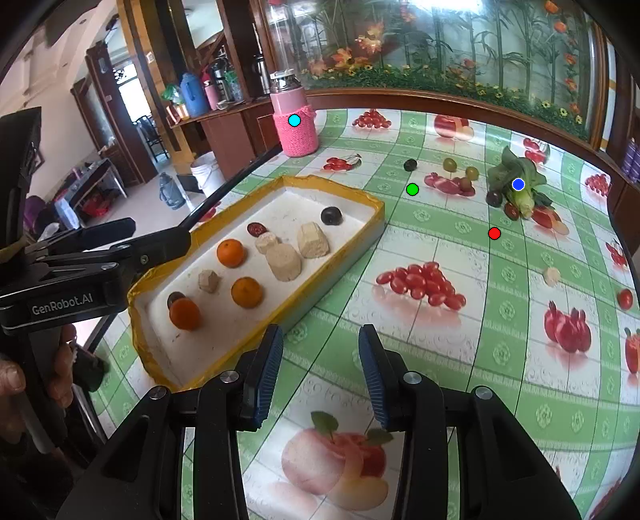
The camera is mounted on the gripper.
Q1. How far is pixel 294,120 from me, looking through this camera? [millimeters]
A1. Approximately 404 mm.

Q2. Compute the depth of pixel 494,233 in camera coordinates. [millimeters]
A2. Approximately 260 mm.

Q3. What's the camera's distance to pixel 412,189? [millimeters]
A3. Approximately 340 mm.

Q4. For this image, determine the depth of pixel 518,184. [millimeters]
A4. Approximately 260 mm.

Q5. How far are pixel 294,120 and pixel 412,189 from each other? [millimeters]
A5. Approximately 254 mm.

